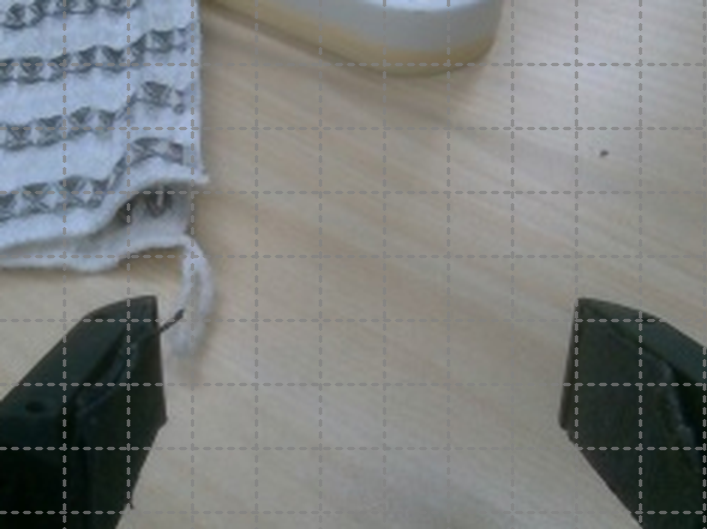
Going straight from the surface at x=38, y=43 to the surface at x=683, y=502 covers 240 mm.
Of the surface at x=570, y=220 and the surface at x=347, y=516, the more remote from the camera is the surface at x=570, y=220.
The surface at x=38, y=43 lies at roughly 220 mm from the camera.
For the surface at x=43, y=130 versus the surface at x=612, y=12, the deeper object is the surface at x=612, y=12.
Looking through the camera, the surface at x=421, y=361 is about 153 mm away.
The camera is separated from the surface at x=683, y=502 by 73 mm.
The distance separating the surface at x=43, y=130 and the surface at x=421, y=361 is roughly 141 mm.
